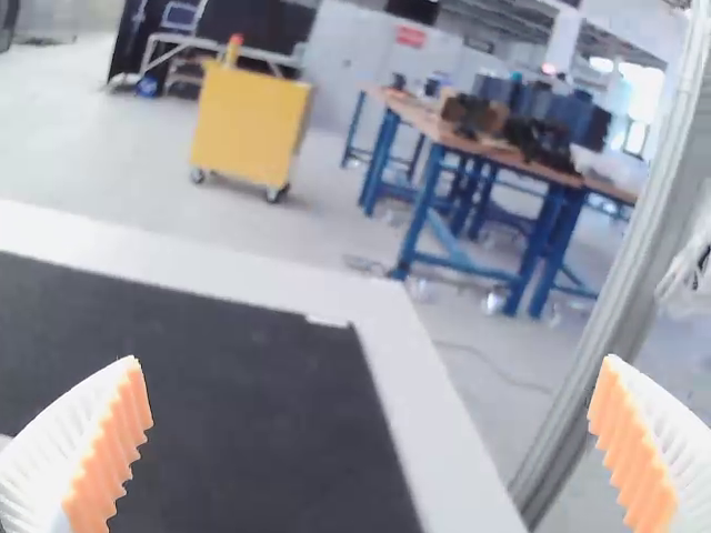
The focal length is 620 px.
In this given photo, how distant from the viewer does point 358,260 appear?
353.5 cm

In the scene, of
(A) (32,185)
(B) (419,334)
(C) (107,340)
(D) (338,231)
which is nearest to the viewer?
(C) (107,340)

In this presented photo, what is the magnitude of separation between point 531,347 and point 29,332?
274.8 cm

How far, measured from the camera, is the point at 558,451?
1103mm

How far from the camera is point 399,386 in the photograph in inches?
32.76

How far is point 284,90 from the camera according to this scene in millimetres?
3595

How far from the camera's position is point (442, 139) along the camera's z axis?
9.283ft

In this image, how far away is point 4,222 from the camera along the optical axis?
92.6cm

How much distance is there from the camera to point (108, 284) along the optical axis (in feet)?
2.750

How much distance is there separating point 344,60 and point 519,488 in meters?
6.950

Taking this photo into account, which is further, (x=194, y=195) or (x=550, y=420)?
(x=194, y=195)

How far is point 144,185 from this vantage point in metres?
3.581

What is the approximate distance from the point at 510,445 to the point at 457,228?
9.394ft

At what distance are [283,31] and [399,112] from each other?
152.17 inches

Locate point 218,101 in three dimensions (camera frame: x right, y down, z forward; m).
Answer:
(-0.924, -1.133, 3.657)

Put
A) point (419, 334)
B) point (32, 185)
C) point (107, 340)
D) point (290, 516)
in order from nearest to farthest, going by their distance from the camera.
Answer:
point (290, 516), point (107, 340), point (419, 334), point (32, 185)

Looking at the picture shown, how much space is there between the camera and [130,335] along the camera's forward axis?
73.3 centimetres

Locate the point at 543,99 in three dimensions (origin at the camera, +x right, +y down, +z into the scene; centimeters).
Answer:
(99.9, -100.3, 314.3)

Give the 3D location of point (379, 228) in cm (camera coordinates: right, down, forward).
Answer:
(10.7, -35.5, 423.1)

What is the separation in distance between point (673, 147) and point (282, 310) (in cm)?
70.7

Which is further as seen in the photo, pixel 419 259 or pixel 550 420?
pixel 419 259

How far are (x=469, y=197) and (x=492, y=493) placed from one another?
164.99 inches

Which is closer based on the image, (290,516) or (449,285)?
(290,516)
